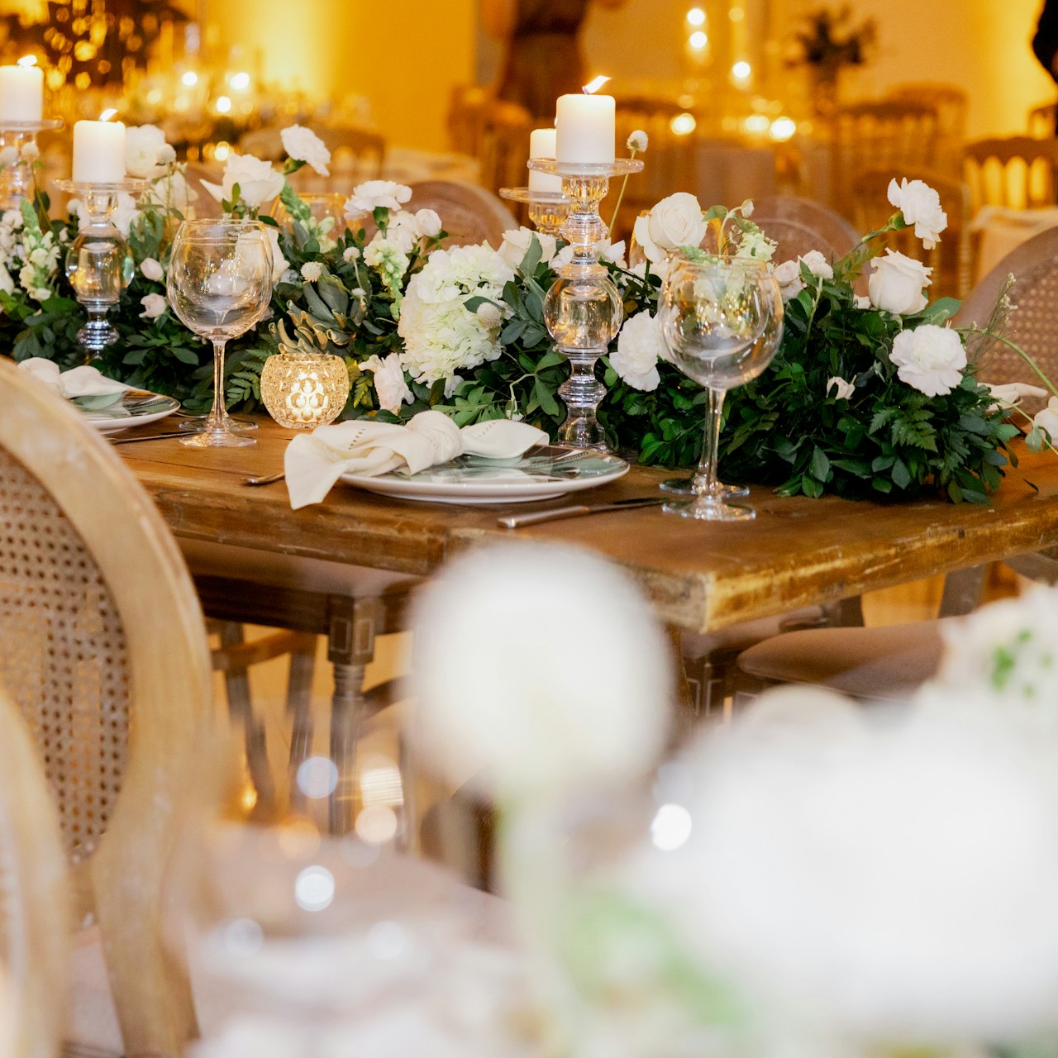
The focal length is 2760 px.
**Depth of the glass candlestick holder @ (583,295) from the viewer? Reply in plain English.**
It's roughly 2.60 m from the lens.

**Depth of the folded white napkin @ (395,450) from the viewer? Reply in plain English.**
It's roughly 2.36 m from the lens.

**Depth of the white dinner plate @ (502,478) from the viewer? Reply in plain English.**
It's roughly 2.36 m from the lens.

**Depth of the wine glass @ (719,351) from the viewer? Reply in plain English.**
It's roughly 2.30 m from the lens.

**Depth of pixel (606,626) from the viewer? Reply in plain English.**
It's roughly 1.41 m from the lens.

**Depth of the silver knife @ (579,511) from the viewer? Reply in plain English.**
It's roughly 2.32 m from the lens.

